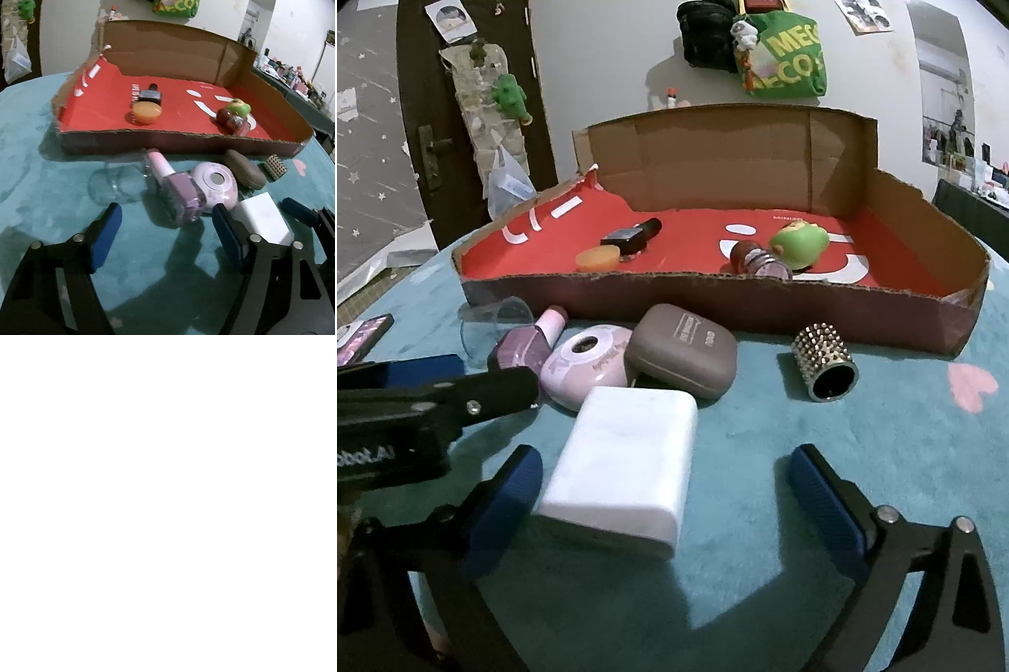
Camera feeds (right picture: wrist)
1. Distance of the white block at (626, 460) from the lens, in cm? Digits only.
9.5
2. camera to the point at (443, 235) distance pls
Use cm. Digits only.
87.8
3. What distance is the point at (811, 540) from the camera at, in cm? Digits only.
8.4
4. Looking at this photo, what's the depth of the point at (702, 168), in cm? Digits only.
35.4
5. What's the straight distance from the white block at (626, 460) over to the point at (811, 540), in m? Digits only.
0.070
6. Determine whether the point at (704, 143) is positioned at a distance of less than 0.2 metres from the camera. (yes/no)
no
